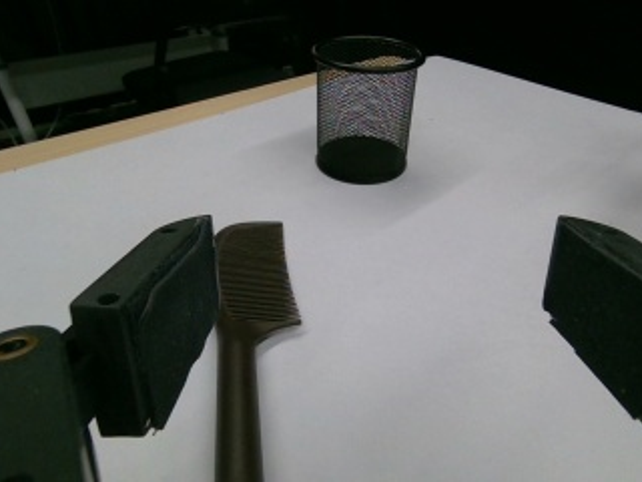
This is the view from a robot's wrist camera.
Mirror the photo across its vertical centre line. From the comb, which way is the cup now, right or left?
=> Left
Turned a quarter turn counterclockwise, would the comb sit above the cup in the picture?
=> No
